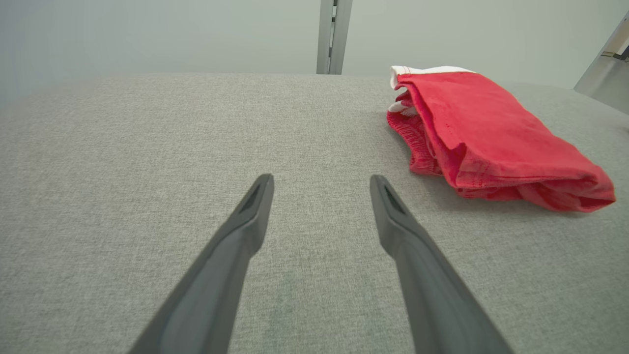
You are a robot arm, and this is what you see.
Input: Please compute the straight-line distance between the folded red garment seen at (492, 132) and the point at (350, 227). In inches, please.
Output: 5.2
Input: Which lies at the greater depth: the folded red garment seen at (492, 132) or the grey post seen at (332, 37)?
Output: grey post
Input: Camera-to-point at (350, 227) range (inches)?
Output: 6.8
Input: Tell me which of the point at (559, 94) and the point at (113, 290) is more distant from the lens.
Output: point at (559, 94)
